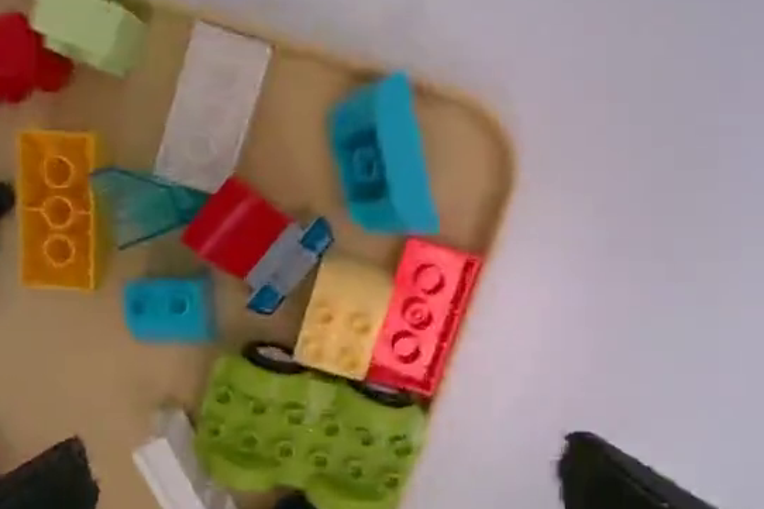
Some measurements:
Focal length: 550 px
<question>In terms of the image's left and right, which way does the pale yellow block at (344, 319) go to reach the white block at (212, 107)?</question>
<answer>Left.</answer>
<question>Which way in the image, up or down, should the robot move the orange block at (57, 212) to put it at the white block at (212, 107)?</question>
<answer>Up.</answer>
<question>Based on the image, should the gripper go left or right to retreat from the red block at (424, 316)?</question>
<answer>Left.</answer>
